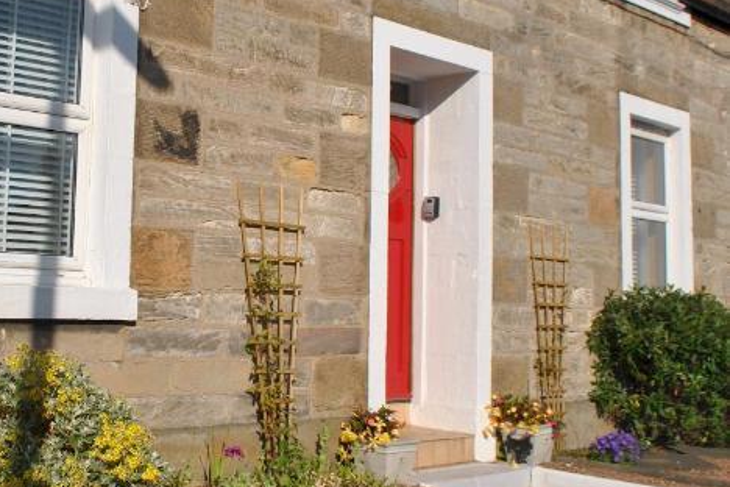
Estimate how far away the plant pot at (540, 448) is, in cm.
746.9
